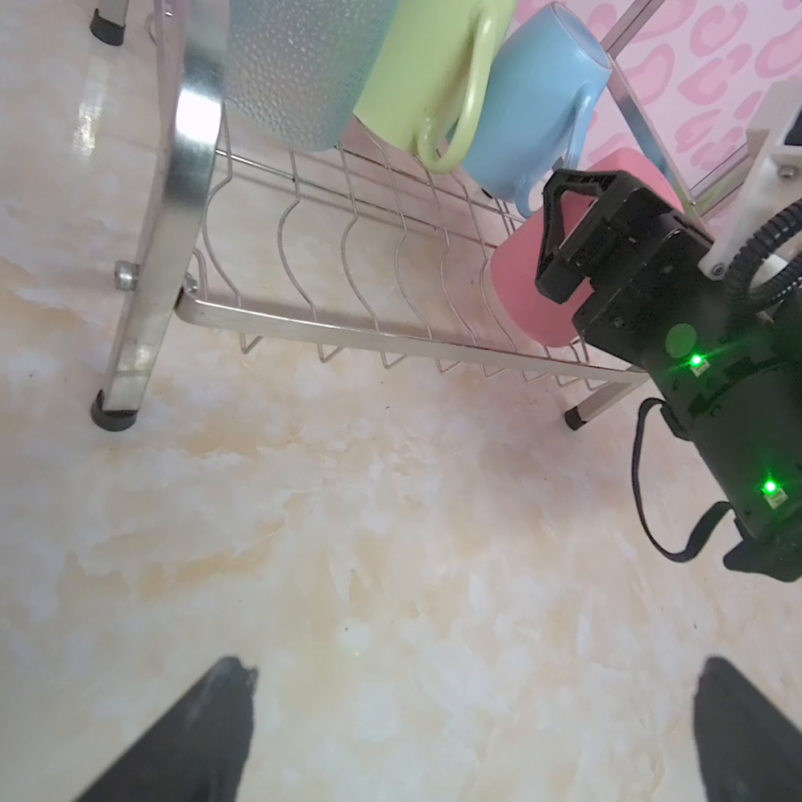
If the gripper were moved 10 cm forward, would its fingertips stop short of the blue mug located at (550, 72)? True or false? True
Quick check: is the end effector to the left of the blue mug located at (550, 72)? True or false? True
